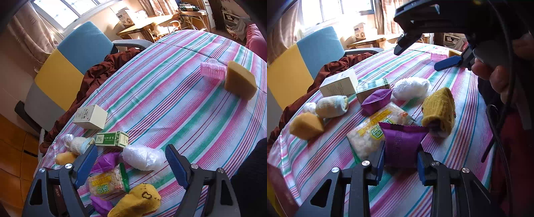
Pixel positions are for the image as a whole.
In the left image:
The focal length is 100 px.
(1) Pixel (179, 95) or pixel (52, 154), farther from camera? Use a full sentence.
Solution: Of pixel (179, 95) and pixel (52, 154), the more remote from the camera is pixel (52, 154).
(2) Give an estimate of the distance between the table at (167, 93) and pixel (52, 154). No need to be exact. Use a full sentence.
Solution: The direct distance between the table at (167, 93) and pixel (52, 154) works out to 54 cm.
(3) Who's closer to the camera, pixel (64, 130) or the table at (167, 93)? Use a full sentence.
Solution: Comparing pixel (64, 130) and the table at (167, 93), the smaller distance from the camera belongs to the table at (167, 93).
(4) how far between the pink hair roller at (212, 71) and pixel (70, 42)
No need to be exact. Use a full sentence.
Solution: distance from the pink hair roller at (212, 71) to pixel (70, 42) is roughly 96 cm
